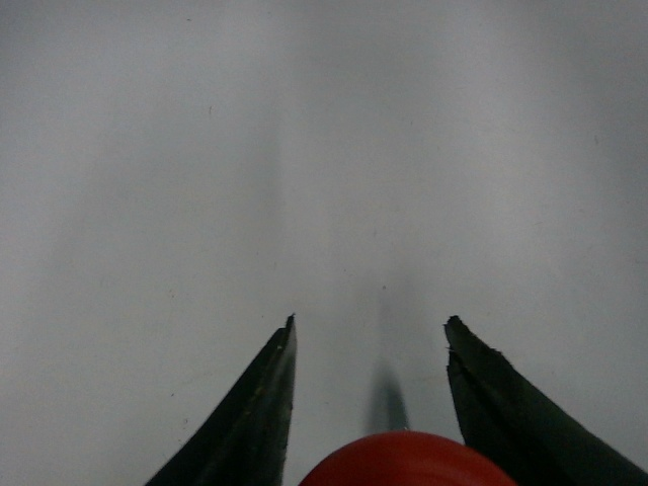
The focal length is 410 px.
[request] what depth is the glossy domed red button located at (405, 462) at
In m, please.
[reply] 0.063 m
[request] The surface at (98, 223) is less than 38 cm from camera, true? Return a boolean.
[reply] true
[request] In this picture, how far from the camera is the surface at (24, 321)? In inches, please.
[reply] 5.5 in
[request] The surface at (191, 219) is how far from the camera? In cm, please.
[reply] 15.0 cm
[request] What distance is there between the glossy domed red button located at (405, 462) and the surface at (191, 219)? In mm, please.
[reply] 117 mm
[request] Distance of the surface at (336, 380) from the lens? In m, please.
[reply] 0.122 m
